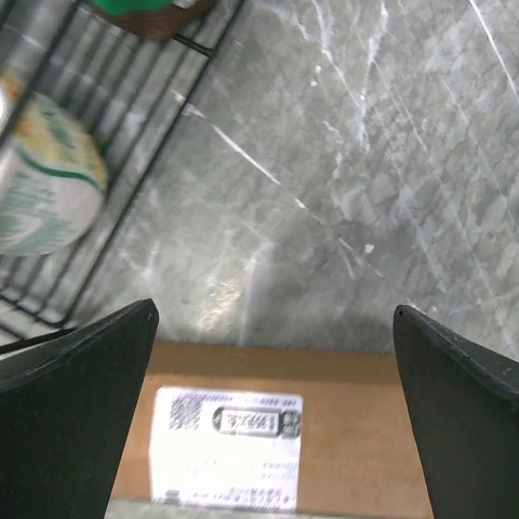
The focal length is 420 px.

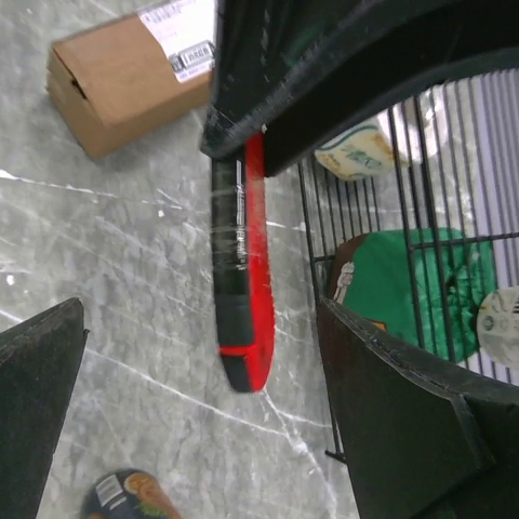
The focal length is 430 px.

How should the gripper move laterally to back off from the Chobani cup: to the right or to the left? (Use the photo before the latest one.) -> Right
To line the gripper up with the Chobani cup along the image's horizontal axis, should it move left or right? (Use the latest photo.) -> Right
